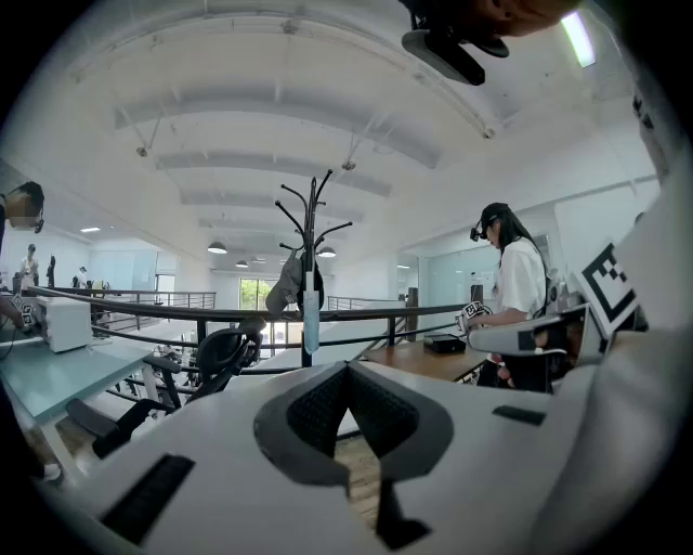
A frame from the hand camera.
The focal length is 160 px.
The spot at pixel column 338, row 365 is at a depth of 0.097 m.
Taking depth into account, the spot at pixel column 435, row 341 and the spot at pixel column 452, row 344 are 0.133 m apart.
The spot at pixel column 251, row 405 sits 0.053 m from the camera.
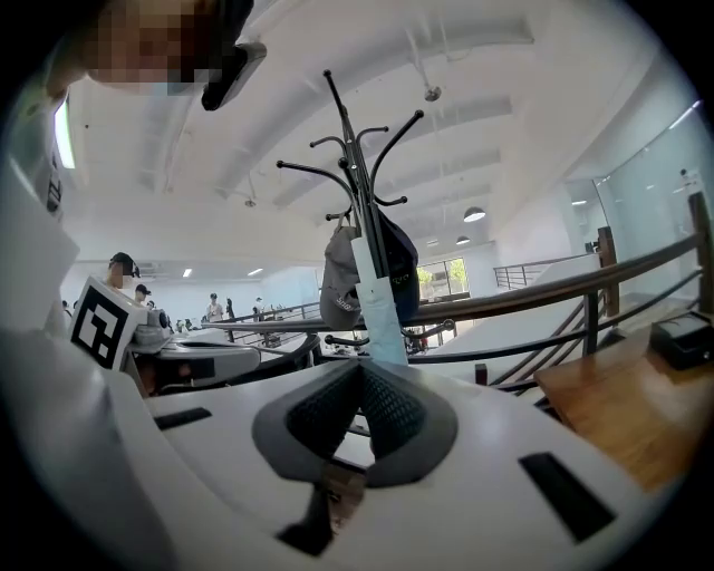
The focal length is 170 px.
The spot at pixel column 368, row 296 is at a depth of 0.312 m.
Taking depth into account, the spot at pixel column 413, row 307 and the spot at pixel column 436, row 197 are 4.562 m apart.
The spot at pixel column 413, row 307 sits 0.384 m from the camera.
